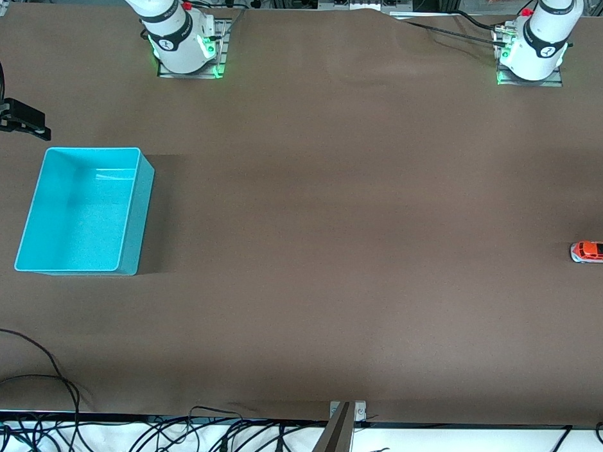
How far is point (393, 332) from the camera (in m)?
1.022
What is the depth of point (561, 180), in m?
1.143
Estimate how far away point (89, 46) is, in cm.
129.2
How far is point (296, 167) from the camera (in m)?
1.160
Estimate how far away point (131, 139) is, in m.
1.186
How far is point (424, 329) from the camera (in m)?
1.021
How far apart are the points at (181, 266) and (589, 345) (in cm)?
102.8
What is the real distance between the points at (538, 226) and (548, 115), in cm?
34.8
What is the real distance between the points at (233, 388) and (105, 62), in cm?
103.1
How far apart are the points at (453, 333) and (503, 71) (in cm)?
79.0
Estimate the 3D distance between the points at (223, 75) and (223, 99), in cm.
8.2
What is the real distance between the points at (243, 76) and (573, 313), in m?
1.120
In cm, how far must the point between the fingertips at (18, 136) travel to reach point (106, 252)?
44.7
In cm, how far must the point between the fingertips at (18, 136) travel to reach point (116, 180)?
45.9
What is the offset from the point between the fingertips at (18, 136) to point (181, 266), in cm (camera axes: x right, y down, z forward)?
11.5, 25.5, 37.5
